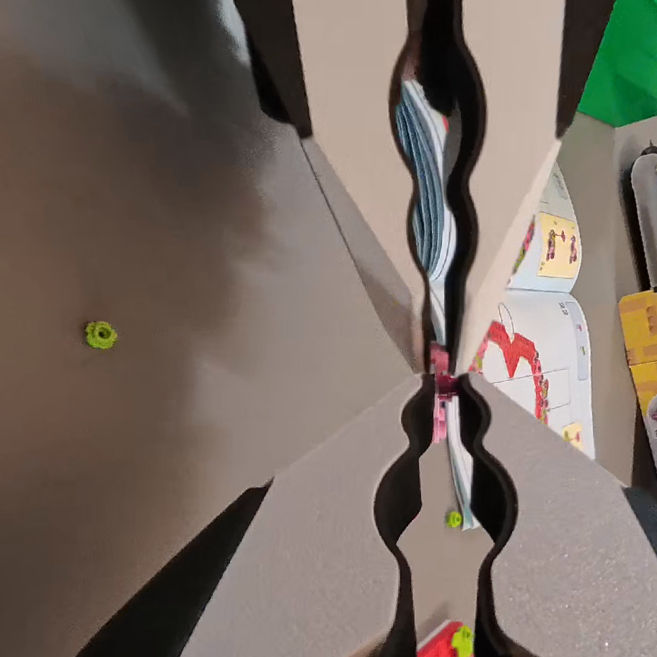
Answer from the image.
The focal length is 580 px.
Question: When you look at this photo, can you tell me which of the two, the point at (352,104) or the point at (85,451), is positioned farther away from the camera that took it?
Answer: point at (85,451)

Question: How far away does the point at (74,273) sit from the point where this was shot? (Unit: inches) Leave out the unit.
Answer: 7.2

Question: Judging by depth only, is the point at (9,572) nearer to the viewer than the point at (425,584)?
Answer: Yes.

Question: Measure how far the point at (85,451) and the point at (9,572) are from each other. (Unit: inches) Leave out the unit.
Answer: 1.4

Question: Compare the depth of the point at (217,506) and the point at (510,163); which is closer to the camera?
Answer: point at (510,163)

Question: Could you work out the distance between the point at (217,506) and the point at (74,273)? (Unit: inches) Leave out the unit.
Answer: 3.1

